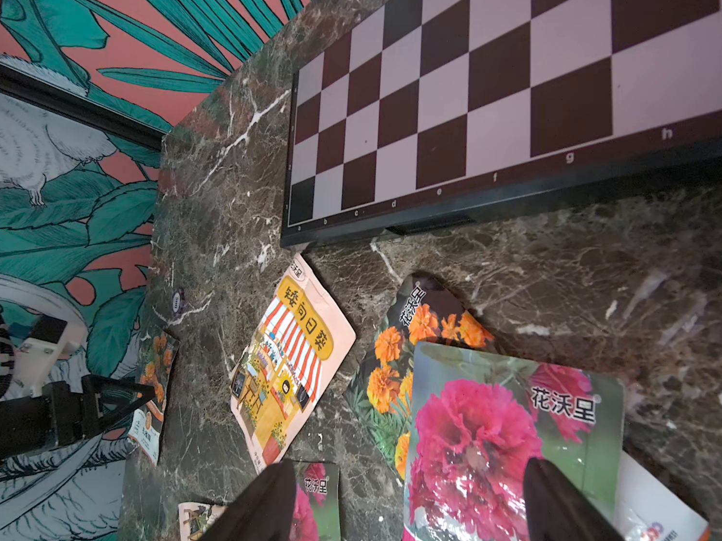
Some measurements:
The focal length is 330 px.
To avoid the shop packet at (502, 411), the gripper should sidestep left.
To line up with the chequered board at (461, 87), the gripper should sidestep right.
The way the shop packet must go, vertically in the frame, to land at the chequered board at (461, 87) is up.
